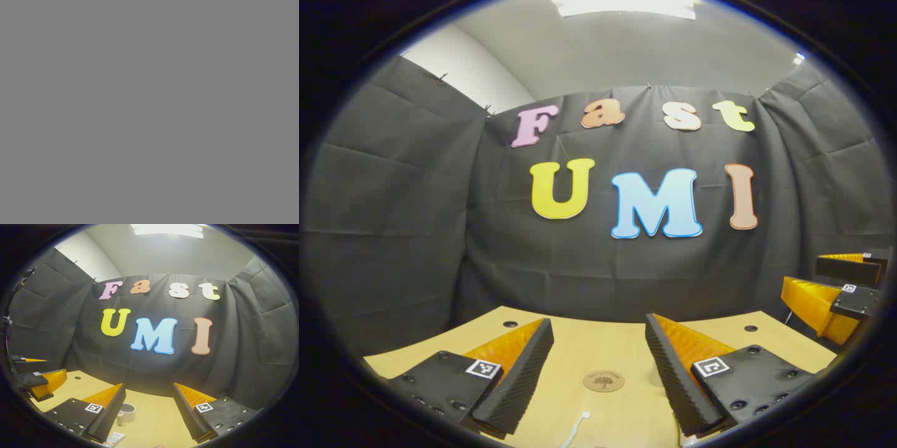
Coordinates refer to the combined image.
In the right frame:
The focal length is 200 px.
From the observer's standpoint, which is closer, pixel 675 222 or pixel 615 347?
pixel 615 347

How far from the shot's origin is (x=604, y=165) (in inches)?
37.19

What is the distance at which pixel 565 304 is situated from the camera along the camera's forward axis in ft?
2.979

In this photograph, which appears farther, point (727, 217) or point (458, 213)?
point (458, 213)

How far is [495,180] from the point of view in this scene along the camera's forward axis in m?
1.049

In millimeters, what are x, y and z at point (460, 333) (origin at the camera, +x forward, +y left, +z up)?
(493, 505, -451)

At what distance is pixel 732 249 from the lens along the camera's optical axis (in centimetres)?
75.0

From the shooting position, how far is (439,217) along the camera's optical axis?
0.858 m

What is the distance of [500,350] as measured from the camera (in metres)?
0.085

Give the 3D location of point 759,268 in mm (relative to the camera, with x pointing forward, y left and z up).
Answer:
(704, -788, -238)

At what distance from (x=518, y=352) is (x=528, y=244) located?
0.937m

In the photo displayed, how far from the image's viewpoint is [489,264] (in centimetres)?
99.5

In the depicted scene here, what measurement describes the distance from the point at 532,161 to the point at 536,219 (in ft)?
1.260

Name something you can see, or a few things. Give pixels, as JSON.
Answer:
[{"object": "round coaster", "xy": [603, 381]}, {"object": "white toothbrush", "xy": [574, 429]}]

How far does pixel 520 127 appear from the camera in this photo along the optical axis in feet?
3.532

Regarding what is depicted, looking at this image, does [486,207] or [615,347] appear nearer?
[615,347]

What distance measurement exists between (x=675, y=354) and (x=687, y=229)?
0.819 meters

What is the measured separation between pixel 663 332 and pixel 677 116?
1.151m
